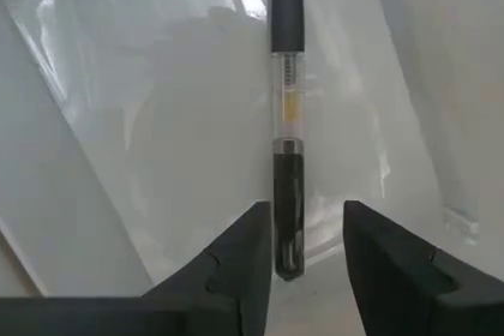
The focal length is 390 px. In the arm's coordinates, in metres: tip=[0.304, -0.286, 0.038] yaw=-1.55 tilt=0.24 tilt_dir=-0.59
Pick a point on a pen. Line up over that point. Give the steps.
Pen: pixel (287, 109)
Where the gripper would land: (286, 184)
Error right in the picture ≈ 0.002 m
Error up in the picture ≈ 0.027 m
Picture right, in the arm's axes = (cos(yaw), sin(yaw)) = (cos(-1.55), sin(-1.55)) = (0.021, -1.000)
Picture up, in the arm's axes = (-sin(yaw), cos(yaw)) = (1.000, 0.021)
Move = error right × picture right + error up × picture up = 0.002 × (0.021, -1.000) + 0.027 × (1.000, 0.021) = (0.027, -0.001) m
Target = tip + move = (0.304, -0.286) + (0.027, -0.001) = (0.331, -0.287) m
Distance to move = √(0.027² + (-0.001)²) = 0.027 m
Lined up to begin with (within 0.02 m)? 0.027 ≥ 0.02, so no
